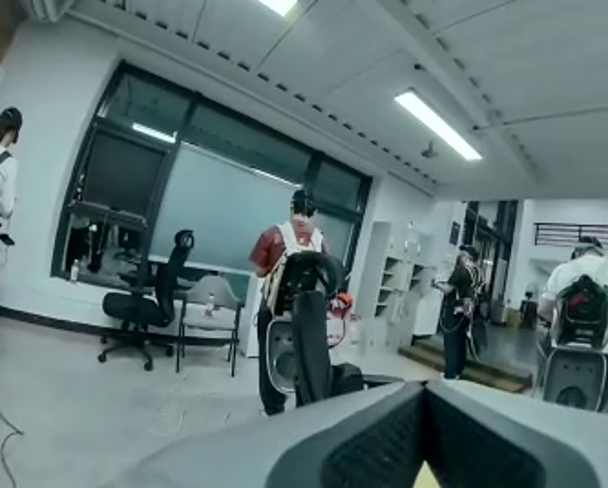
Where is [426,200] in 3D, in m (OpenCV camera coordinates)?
(1.986, -0.748, 4.221)

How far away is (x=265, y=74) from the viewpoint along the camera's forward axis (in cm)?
283.1

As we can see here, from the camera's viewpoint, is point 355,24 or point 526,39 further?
point 355,24

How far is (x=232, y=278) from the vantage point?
344.0 centimetres

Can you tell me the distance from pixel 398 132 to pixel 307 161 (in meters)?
1.29

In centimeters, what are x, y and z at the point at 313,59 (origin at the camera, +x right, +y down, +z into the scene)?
(-2.2, -168.5, 233.1)

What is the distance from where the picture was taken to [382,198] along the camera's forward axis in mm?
3867

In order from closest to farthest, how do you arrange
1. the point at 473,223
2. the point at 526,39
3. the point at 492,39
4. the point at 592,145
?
the point at 526,39
the point at 492,39
the point at 592,145
the point at 473,223

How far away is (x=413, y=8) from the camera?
138.7 centimetres

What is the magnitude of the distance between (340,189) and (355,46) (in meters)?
2.22

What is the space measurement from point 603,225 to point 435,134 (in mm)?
3533

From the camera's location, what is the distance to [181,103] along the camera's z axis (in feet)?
9.86

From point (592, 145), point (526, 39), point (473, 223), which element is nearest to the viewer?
point (526, 39)

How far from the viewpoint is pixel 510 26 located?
1128mm

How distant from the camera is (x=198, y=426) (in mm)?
1608

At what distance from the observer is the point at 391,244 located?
3452 millimetres

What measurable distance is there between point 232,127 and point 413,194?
2776 millimetres

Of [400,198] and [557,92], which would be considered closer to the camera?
[557,92]

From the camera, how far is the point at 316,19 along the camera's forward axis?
183.2 centimetres

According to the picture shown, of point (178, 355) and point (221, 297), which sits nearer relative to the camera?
point (178, 355)

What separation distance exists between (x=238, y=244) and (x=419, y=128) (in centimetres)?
252.4

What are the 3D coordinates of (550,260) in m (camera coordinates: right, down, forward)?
(4.067, 0.308, 3.369)

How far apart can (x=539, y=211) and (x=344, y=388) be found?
511.5 centimetres
